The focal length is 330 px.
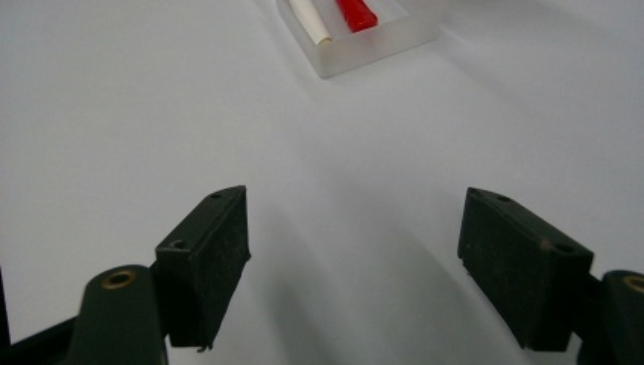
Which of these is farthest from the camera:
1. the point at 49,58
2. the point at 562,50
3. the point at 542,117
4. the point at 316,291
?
the point at 49,58

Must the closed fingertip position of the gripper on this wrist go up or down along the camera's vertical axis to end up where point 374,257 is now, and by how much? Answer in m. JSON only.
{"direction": "down", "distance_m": 0.020}

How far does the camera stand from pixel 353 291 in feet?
0.358

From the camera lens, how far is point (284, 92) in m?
0.166

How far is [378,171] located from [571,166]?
0.238ft

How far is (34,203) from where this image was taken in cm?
14.7

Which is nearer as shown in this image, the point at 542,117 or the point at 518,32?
the point at 542,117

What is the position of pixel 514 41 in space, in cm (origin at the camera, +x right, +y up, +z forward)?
(9.8, 7.2, 16.8)

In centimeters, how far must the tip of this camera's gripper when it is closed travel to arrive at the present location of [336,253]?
1.9

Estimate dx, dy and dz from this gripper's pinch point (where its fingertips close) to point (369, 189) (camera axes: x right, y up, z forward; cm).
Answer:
(1.0, 0.4, 1.7)

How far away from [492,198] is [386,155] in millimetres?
58

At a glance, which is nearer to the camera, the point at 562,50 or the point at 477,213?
the point at 477,213

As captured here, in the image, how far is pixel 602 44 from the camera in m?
0.159

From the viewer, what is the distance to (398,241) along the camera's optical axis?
117 mm

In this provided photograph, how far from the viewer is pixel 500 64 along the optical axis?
6.28 inches

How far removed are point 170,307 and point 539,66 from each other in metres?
0.181

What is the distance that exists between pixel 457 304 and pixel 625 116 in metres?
0.109

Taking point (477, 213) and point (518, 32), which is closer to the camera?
point (477, 213)

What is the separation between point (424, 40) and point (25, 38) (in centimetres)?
26.5

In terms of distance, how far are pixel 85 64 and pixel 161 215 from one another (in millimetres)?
135

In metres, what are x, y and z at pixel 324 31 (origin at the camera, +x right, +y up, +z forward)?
(0.001, 0.077, 0.168)

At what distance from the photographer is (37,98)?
7.45 inches

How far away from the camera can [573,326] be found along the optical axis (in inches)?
2.54

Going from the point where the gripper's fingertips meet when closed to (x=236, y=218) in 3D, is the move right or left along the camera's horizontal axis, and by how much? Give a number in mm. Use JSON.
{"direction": "left", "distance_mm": 30}

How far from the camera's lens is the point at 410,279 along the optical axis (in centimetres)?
10.9

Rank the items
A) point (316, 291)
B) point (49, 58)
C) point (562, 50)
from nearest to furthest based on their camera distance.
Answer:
1. point (316, 291)
2. point (562, 50)
3. point (49, 58)

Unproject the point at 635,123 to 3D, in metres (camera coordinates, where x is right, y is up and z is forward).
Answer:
(0.126, 0.023, 0.132)
